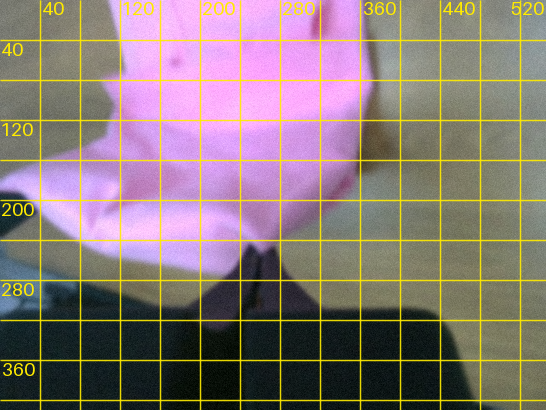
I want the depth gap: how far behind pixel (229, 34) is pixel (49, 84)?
approx. 5.9 in
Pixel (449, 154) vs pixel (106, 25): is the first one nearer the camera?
yep
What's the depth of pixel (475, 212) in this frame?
approx. 8.4 in
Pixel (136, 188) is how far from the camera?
approx. 8.1 in
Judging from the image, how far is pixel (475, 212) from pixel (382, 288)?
approx. 3.5 in
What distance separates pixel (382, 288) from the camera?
approx. 10.2 in
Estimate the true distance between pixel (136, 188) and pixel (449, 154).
approx. 7.8 in
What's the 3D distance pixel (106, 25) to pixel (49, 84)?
approx. 5.1 in
